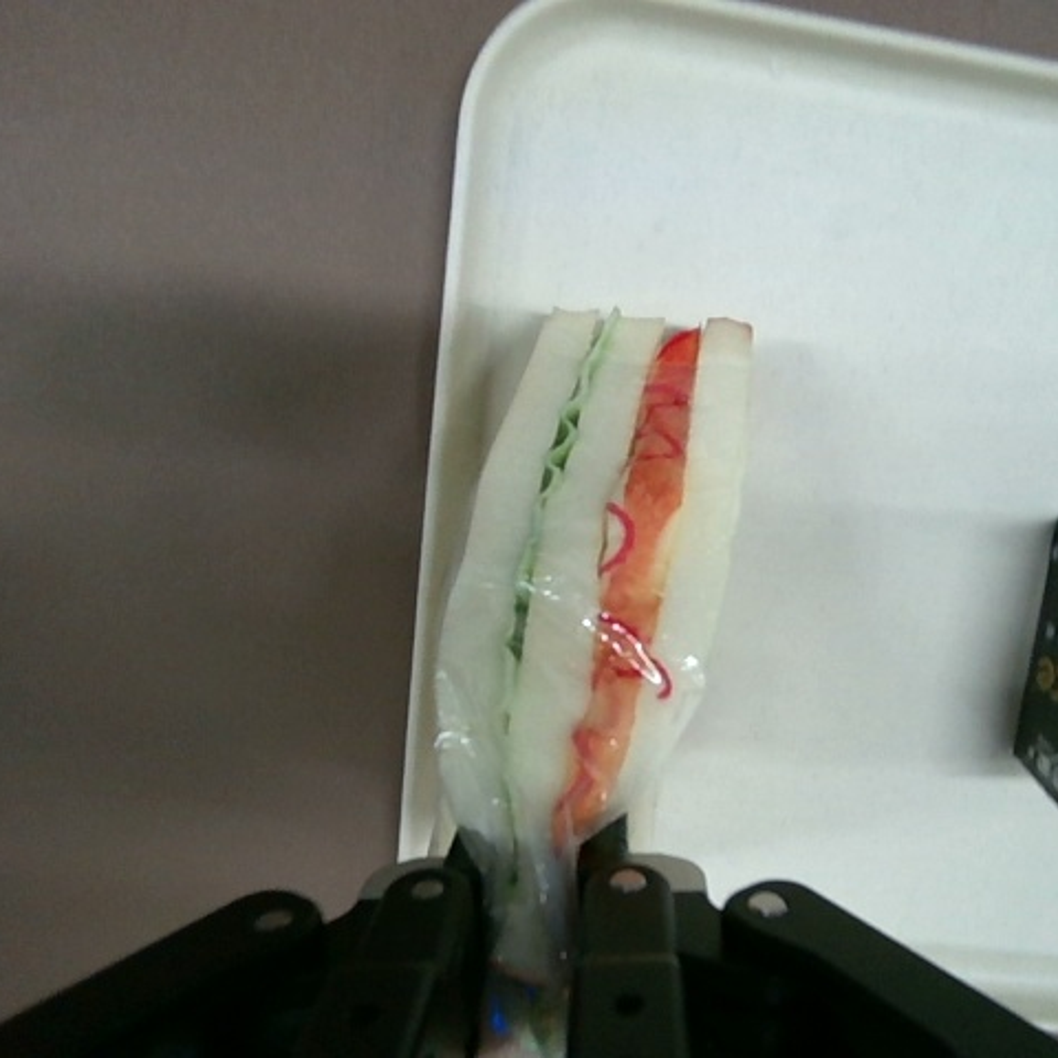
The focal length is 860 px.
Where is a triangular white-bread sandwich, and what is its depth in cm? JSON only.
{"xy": [594, 571], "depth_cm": 13.8}
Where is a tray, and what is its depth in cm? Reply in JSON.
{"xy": [1039, 287], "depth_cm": 22.5}
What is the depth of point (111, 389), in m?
0.215
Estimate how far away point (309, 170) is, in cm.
20.5
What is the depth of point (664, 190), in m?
0.212
